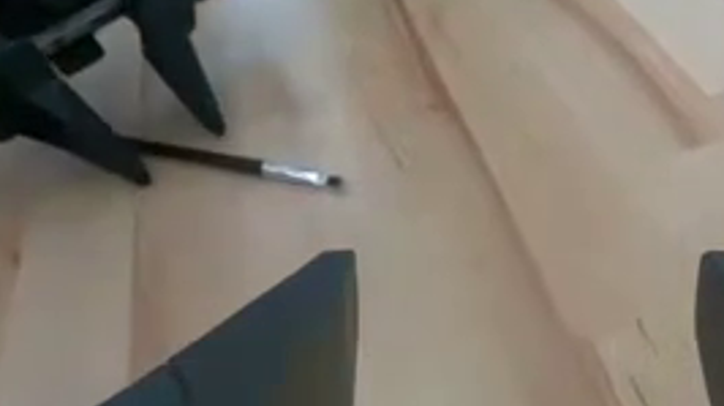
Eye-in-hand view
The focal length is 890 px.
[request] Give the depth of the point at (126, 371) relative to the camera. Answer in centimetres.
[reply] 30.4 cm.
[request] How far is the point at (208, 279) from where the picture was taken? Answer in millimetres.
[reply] 328 mm.
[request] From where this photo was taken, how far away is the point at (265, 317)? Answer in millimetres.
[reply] 85 mm.
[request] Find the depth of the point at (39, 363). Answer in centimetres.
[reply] 31.7 cm.
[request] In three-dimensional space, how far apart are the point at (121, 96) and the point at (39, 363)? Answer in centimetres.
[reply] 16.4 cm.
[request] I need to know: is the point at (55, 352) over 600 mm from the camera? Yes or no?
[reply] No.
